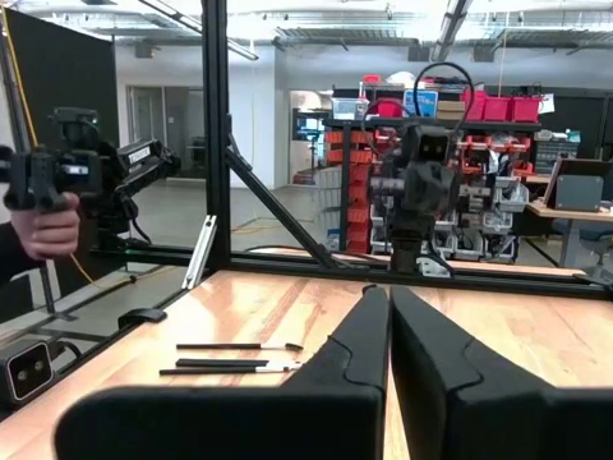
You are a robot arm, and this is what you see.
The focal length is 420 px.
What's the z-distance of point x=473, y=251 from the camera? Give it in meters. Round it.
2.16 meters
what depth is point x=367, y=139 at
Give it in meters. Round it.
2.58 meters
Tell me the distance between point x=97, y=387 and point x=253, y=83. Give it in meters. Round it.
5.19 meters
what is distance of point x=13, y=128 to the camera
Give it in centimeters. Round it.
246 centimeters
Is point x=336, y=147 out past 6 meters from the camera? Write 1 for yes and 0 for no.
0
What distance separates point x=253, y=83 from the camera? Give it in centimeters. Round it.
523 centimeters
